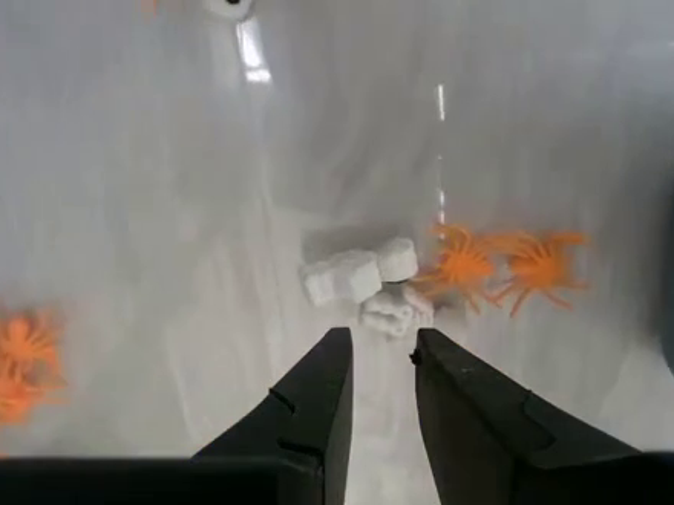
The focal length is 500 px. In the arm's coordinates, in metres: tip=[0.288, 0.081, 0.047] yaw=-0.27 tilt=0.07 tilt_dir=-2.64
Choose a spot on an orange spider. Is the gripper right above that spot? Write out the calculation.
Orange spider: at (538, 257)
Going straight down, the gripper lands at: (389, 282)
Offset right in the picture ~ 0.047 m
Offset up in the picture ~ 0.002 m
Picture right, in the arm's axes = (cos(yaw), sin(yaw)) = (cos(-0.27), sin(-0.27)) = (0.964, -0.267)
Picture up, in the arm's axes = (-sin(yaw), cos(yaw)) = (0.267, 0.964)
Move = offset right * picture right + offset up * picture up = 0.047 * (0.964, -0.267) + 0.002 * (0.267, 0.964) = (0.046, -0.011) m
Target = tip + move = (0.288, 0.081) + (0.046, -0.011) = (0.334, 0.070) m
Length of the move = sqrt(0.046**2 + (-0.011)**2) = 0.047 m
Lined up (within 0.02 m)? 0.047 >= 0.02, so no
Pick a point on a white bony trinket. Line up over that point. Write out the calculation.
White bony trinket: at (399, 257)
Going straight down, the gripper lands at: (389, 282)
Offset right in the picture ~ 0.002 m
Offset up in the picture ~ 0.007 m
Picture right, in the arm's axes = (cos(yaw), sin(yaw)) = (cos(-0.27), sin(-0.27)) = (0.964, -0.267)
Picture up, in the arm's axes = (-sin(yaw), cos(yaw)) = (0.267, 0.964)
Move = offset right * picture right + offset up * picture up = 0.002 * (0.964, -0.267) + 0.007 * (0.267, 0.964) = (0.004, 0.006) m
Target = tip + move = (0.288, 0.081) + (0.004, 0.006) = (0.292, 0.087) m
Length of the move = sqrt(0.004**2 + 0.006**2) = 0.007 m
Lined up already (within 0.02 m)? 0.007 < 0.02, so yes
